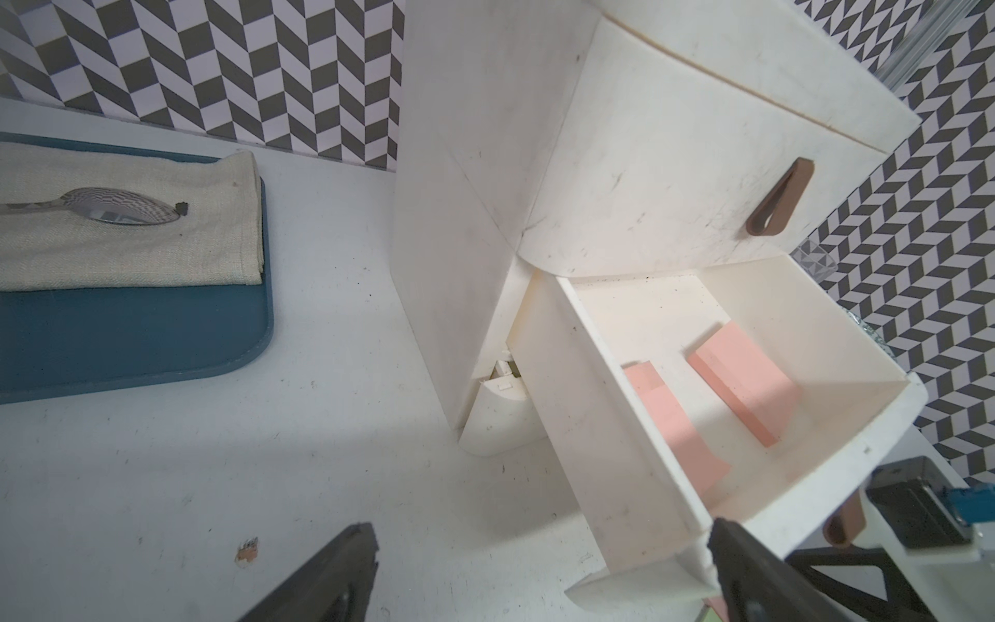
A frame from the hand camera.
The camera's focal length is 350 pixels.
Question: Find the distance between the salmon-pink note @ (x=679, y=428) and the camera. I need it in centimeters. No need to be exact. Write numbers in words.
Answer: Twenty-one centimetres

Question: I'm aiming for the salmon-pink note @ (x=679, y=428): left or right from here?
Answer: Right

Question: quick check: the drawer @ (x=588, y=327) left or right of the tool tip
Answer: Right

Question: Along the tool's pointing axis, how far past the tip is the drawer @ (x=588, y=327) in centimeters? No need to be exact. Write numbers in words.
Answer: Seven centimetres

